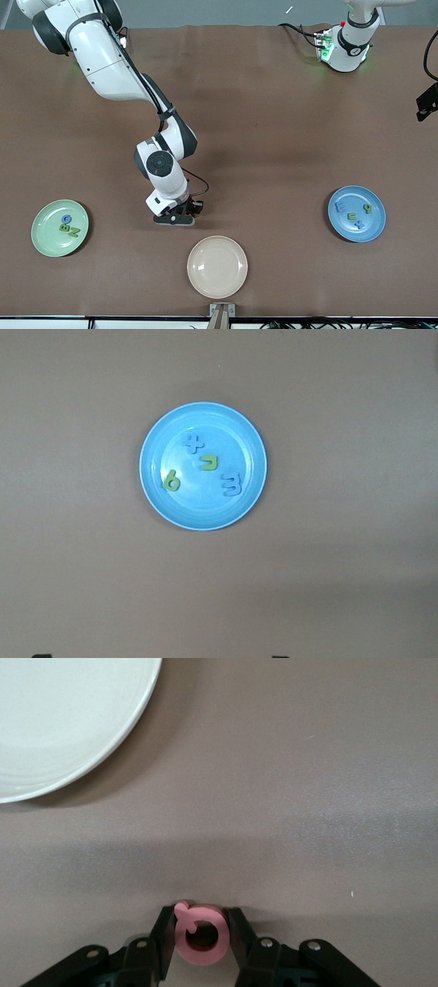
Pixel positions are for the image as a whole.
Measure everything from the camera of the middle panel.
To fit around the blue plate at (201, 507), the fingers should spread 201 mm.
